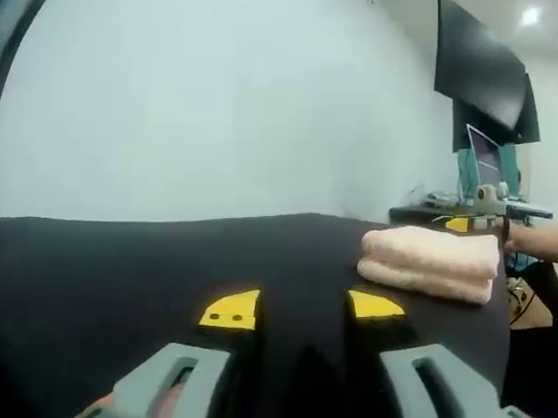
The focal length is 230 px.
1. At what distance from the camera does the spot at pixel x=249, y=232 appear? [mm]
518 mm
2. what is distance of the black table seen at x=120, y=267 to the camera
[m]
0.243 m
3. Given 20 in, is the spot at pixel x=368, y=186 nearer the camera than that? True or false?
false
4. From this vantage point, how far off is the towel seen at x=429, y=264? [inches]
8.0 in
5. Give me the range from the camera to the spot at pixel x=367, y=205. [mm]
1091 mm
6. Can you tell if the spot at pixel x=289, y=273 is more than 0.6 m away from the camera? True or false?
false
